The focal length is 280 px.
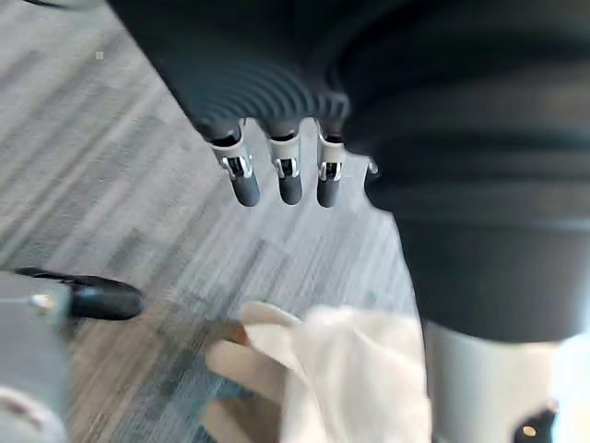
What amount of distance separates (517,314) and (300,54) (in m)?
0.075

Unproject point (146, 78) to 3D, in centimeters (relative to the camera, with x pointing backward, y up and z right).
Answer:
(-64.0, 34.7, -35.8)

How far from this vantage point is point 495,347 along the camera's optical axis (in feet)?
0.219

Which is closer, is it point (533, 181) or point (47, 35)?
point (533, 181)

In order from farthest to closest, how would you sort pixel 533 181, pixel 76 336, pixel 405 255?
pixel 76 336
pixel 405 255
pixel 533 181

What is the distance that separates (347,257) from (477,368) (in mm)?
785

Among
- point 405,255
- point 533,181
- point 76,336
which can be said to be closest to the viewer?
point 533,181

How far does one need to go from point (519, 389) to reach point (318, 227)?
2.457 ft

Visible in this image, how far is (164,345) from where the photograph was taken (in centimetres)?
55.6

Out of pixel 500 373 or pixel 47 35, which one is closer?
pixel 500 373

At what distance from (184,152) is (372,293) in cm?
66.1

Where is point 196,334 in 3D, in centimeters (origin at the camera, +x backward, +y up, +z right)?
(-59.3, -22.1, -22.5)

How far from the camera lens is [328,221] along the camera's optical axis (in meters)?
0.838

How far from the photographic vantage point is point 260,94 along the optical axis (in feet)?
0.252

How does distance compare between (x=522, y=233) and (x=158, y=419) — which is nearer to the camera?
(x=522, y=233)

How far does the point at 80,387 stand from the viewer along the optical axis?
19.08 inches

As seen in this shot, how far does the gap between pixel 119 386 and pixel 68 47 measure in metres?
0.682

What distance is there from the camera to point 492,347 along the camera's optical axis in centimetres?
6.7

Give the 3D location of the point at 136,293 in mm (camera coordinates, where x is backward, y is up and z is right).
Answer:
(-546, -122, -324)

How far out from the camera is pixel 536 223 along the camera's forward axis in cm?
5.3

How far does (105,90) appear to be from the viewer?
594 millimetres

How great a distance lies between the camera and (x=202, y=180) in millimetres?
663

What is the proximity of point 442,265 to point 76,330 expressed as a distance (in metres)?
0.634
